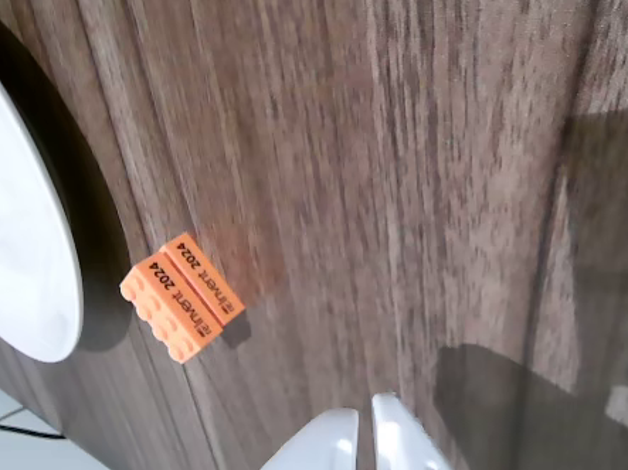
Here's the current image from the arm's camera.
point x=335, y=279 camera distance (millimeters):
143
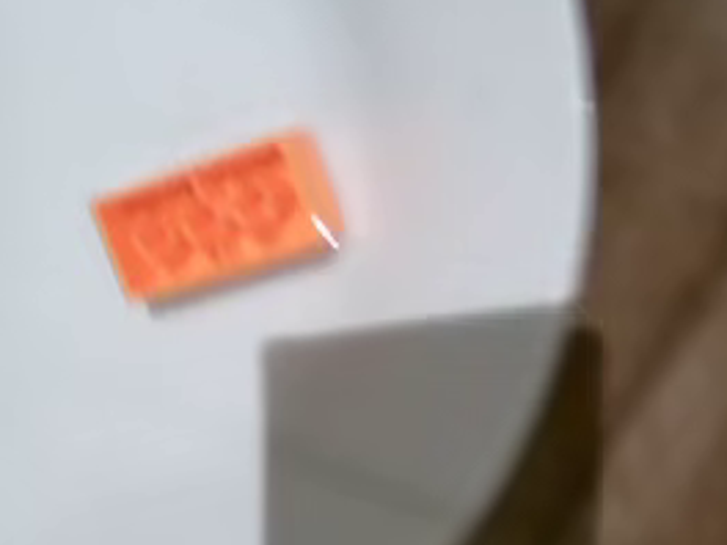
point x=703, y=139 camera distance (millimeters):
144
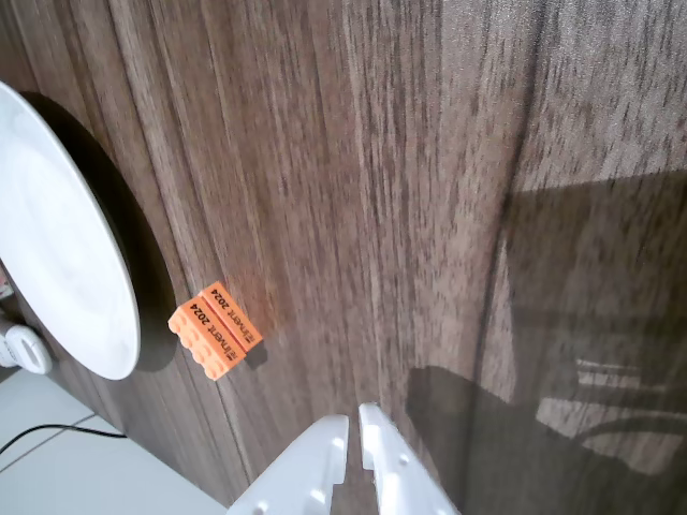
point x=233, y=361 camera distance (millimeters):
161
